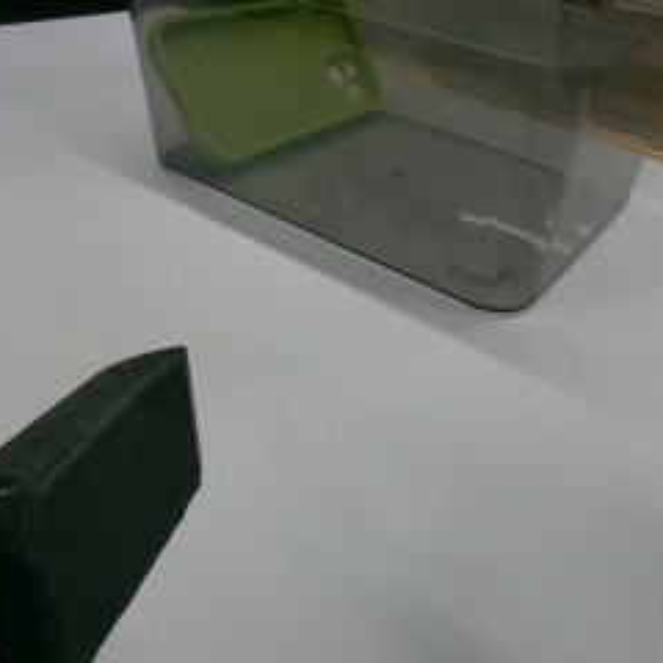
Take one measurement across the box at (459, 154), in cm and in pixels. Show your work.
Actual size ≈ 24.5 cm
Endpoints: (158, 154), (639, 154)
Apparent size = 639 - 158 = 481 px
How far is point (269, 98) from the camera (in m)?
0.251
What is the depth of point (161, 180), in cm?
30.9
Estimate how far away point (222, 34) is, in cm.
24.8
